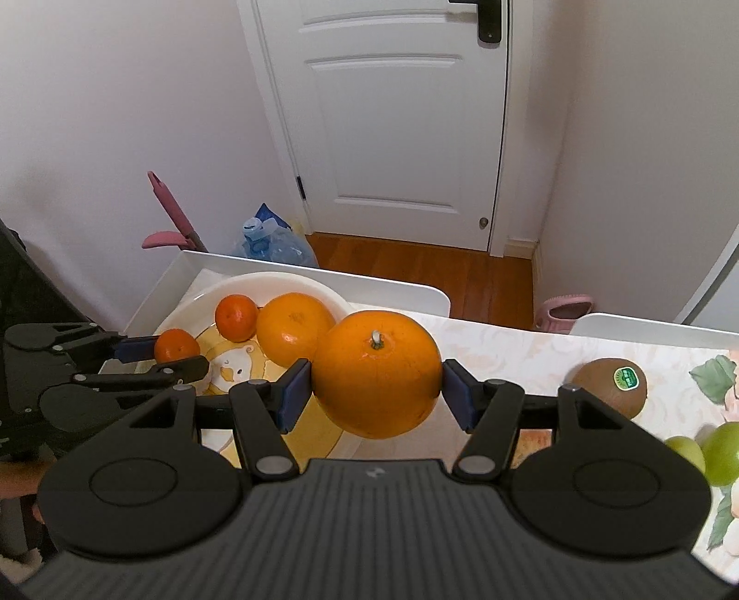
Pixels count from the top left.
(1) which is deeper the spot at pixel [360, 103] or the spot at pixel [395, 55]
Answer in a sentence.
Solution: The spot at pixel [360, 103] is deeper.
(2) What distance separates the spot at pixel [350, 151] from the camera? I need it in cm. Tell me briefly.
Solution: 116.0 centimeters from the camera.
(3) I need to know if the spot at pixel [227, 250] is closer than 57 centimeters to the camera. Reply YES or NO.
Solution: NO
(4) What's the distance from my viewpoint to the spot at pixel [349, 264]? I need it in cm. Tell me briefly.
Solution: About 138.5 centimeters from the camera.
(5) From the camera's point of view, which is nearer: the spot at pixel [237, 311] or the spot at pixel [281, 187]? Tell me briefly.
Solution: The spot at pixel [237, 311].
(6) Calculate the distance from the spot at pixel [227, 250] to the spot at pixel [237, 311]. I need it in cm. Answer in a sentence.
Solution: They're about 88.9 centimeters apart.
